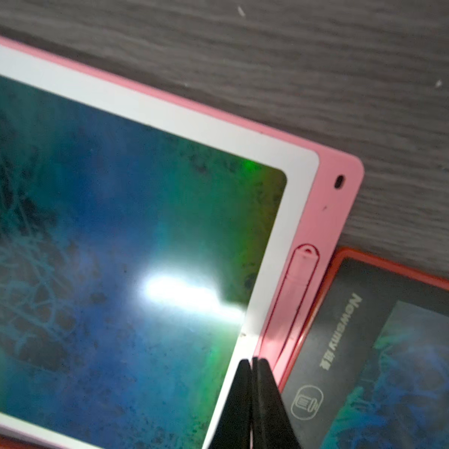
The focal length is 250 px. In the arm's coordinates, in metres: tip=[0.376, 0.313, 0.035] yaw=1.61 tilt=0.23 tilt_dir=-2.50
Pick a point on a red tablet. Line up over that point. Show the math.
Red tablet: at (424, 363)
Where the gripper would land: (267, 345)
Gap right in the image ≈ 0.065 m
Gap up in the image ≈ -0.006 m
Image right, in the arm's axes = (cos(yaw), sin(yaw)) = (cos(1.61), sin(1.61)) = (-0.039, 0.999)
Image up, in the arm's axes = (-sin(yaw), cos(yaw)) = (-0.999, -0.039)
Move = gap right × image right + gap up × image up = 0.065 × (-0.039, 0.999) + (-0.006) × (-0.999, -0.039) = (0.003, 0.065) m
Target = tip + move = (0.376, 0.313) + (0.003, 0.065) = (0.379, 0.378) m
Distance to move = √(0.003² + 0.065²) = 0.065 m
Lined up before the move (within 0.02 m)? 0.065 ≥ 0.02, so no
